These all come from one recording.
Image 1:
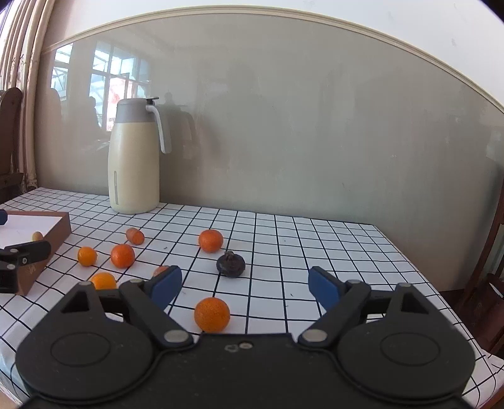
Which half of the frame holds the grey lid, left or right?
left

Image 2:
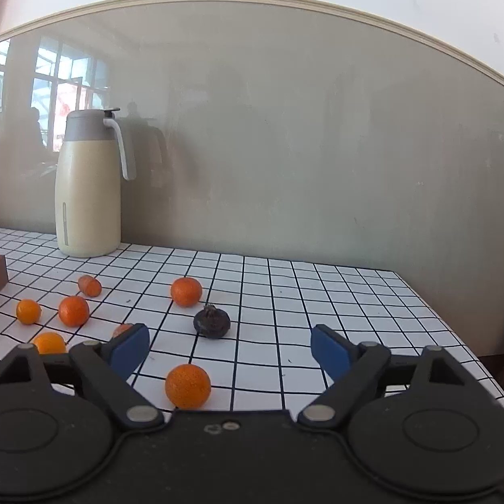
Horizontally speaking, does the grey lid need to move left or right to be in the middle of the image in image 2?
right

